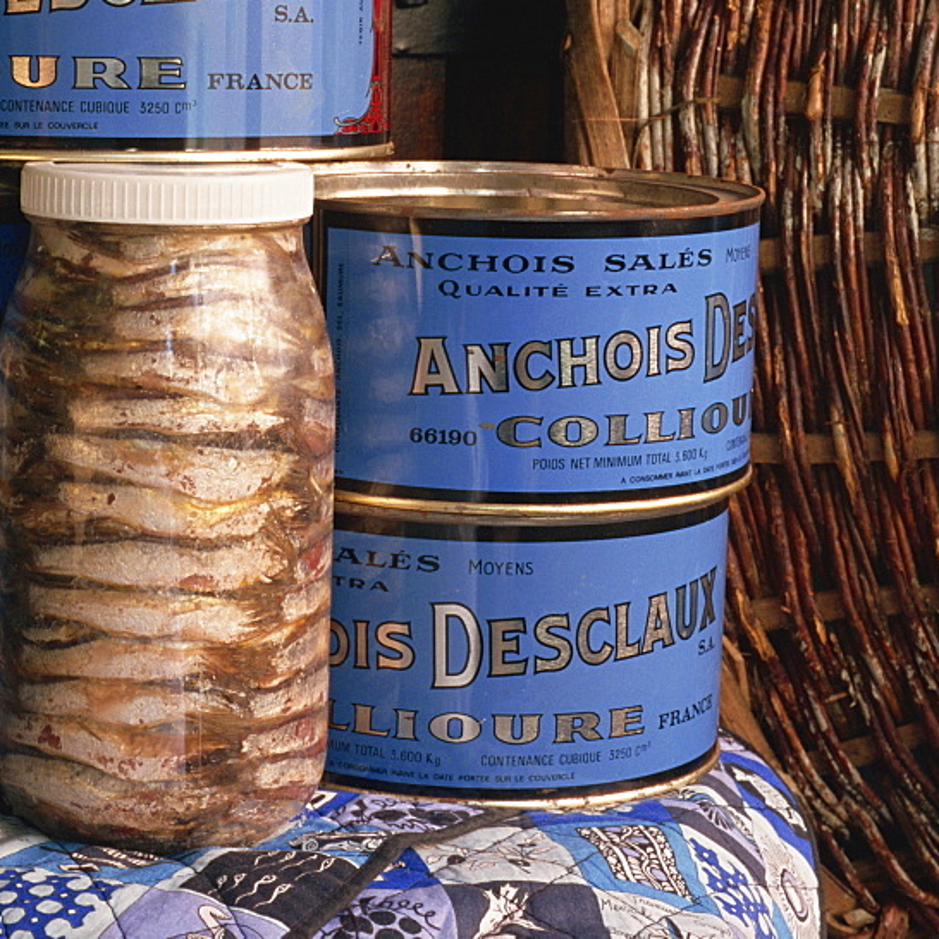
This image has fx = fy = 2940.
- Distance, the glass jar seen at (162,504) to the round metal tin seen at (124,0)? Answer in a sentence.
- That's roughly 18.8 cm.
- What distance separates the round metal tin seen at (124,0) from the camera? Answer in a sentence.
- Its depth is about 104.3 cm.
